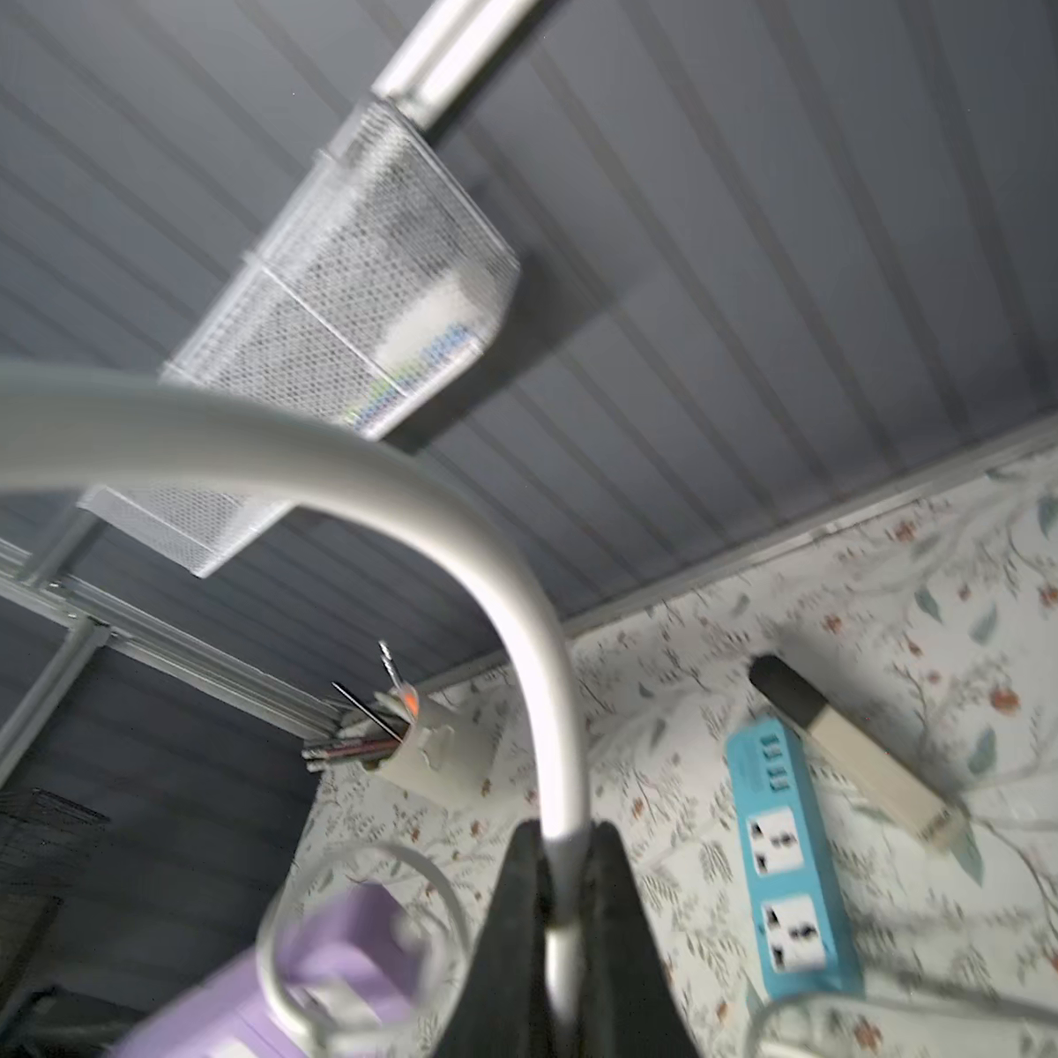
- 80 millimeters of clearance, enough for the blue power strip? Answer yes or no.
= Yes
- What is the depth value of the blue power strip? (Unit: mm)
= 363
